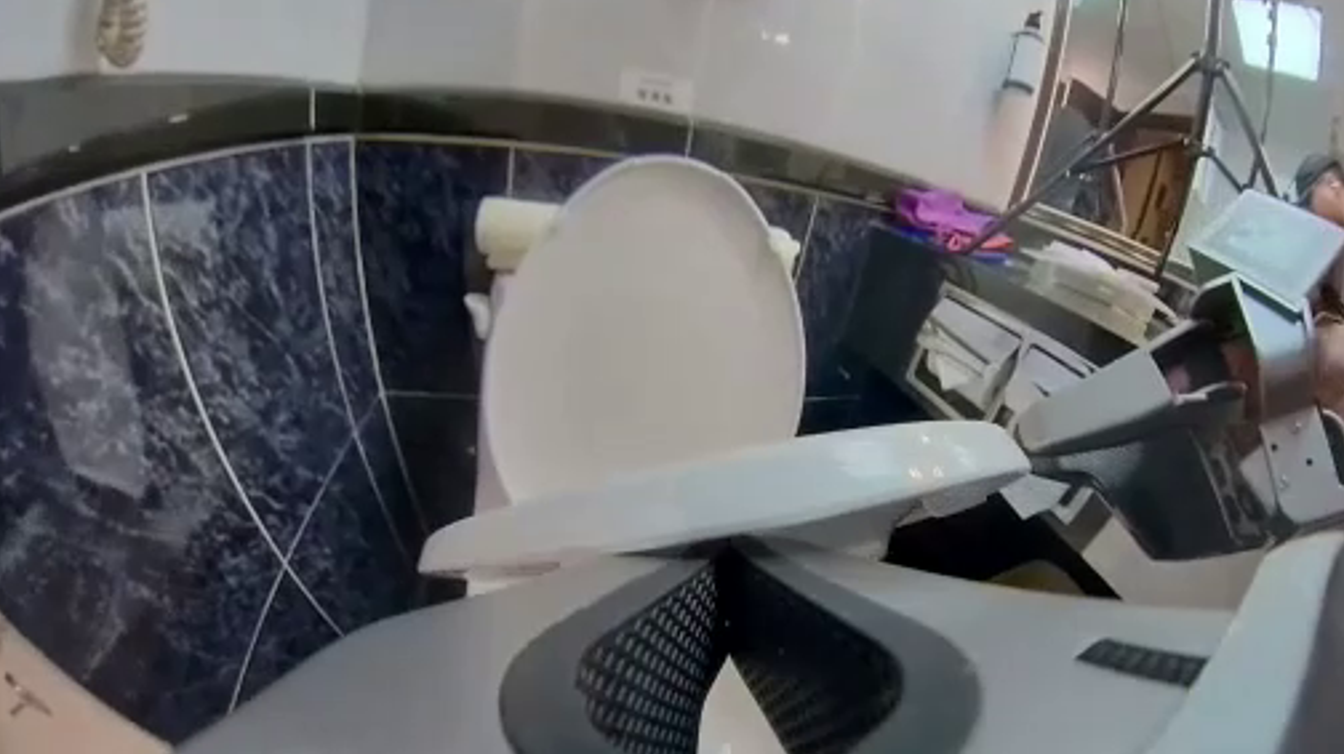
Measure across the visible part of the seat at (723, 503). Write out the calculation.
Physical size ≈ 2.1 cm
Edge pixels: (716, 453), (728, 538)
Size in the image = sqrt((728 - 716)^2 + (538 - 453)^2) = 86 px
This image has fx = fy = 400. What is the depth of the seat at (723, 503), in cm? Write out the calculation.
Distance from the camera = focal length * physical size / size in the image = 400 * 2.1 / 86 = 9.8 cm
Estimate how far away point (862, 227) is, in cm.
68.2
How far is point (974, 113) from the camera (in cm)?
63.6
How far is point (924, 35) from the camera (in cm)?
54.7
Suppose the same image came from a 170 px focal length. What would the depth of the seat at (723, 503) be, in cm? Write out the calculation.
Distance from the camera = focal length * physical size / size in the image = 170 * 2.1 / 86 = 4.2 cm
